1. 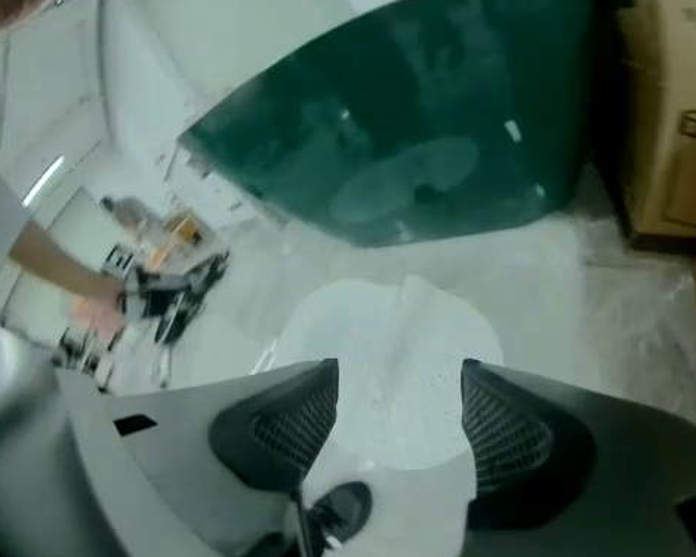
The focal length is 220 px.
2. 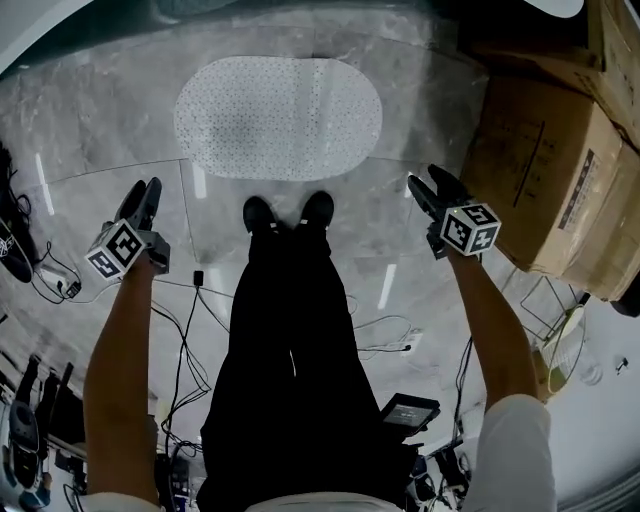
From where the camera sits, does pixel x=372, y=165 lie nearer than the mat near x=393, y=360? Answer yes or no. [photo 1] yes
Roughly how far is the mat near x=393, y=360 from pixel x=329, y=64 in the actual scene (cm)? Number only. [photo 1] 58.3
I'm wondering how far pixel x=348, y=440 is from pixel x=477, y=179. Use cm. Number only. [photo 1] 62.3
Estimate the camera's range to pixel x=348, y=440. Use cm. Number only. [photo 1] 45.7
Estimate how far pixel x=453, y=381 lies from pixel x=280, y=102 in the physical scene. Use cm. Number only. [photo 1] 62.2
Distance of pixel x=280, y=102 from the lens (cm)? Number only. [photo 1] 34.3
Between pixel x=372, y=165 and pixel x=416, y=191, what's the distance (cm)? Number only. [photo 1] 11.8
